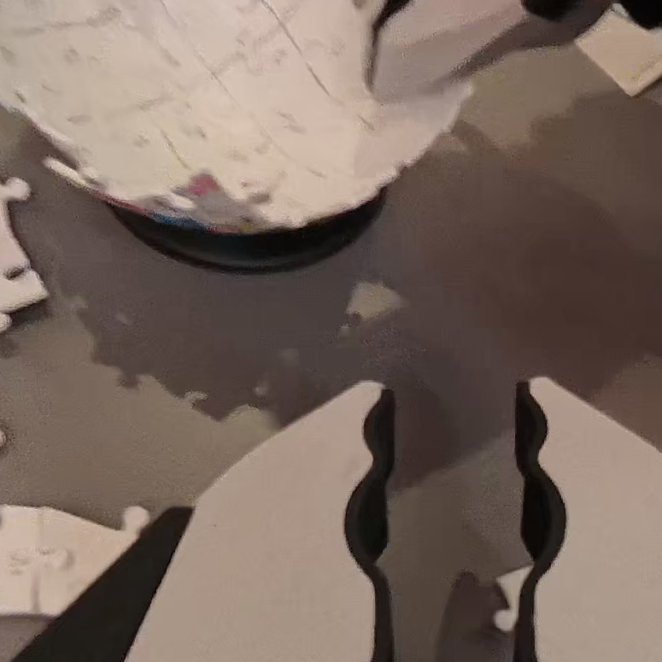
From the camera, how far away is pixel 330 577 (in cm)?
8.0

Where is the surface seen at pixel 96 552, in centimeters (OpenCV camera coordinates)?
(-5.6, 5.7, 17.8)

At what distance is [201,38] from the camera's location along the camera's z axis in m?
0.221

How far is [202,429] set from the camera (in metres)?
0.198

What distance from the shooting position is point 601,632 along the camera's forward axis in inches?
2.63

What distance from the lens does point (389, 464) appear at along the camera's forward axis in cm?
11.8

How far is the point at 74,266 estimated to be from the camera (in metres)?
0.221

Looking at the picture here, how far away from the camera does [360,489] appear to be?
0.096 m

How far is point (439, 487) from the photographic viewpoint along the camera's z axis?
0.629 ft

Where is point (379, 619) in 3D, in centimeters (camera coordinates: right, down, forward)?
(0.5, 3.3, 7.3)

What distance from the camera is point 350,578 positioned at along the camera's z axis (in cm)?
7.9
